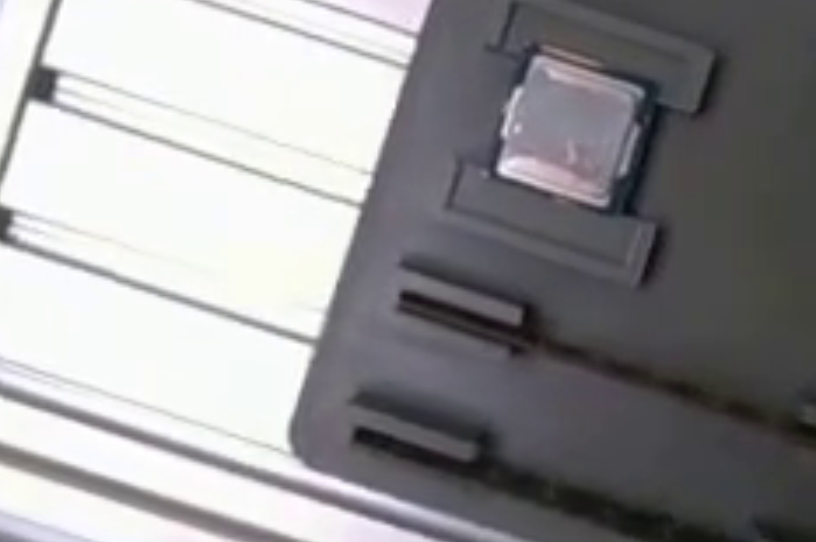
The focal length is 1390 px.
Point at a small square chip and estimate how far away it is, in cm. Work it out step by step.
Position in the image: (576, 124)
Endpoints: (505, 107), (638, 151)
Apparent size = √((638 - 505)² + (151 - 107)²) = 140 px
Physical size ≈ 3.6 cm
Depth = focal length × physical size / apparent size = 1390 × 3.6 / 140 = 35.7 cm
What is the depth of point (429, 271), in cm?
35.9
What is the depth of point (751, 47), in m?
0.36
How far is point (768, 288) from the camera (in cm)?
36.4
